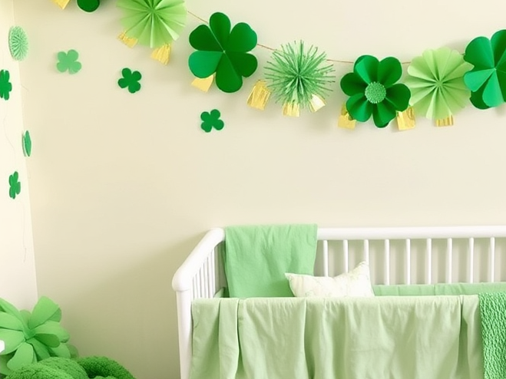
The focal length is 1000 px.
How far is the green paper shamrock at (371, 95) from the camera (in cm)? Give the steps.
Edge pixels: (375, 56), (375, 125)
Real size ≈ 20.1 cm
Size in the image = 125 − 56 = 69 px
Depth = focal length × real size ÷ size in the image = 1000 × 20.1 ÷ 69 = 291.3 cm
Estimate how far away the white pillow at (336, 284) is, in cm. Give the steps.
Edge pixels: (290, 290), (370, 278)
Real size ≈ 23.1 cm
Size in the image = √((370 − 290)² + (290 − 278)²) = 81 px
Depth = focal length × real size ÷ size in the image = 1000 × 23.1 ÷ 81 = 285.2 cm
